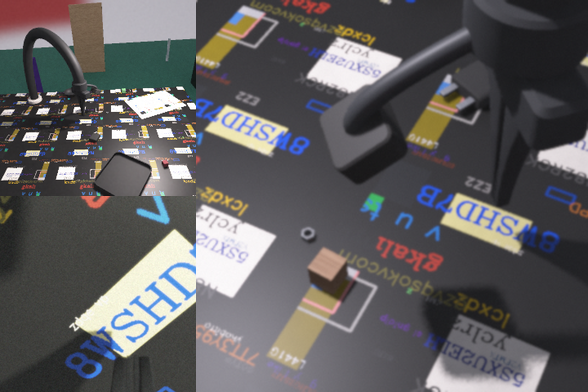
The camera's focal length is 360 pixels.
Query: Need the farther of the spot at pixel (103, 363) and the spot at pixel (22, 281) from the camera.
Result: spot at pixel (103, 363)
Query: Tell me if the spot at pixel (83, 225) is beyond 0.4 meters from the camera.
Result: No
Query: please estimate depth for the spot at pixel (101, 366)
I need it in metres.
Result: 0.185
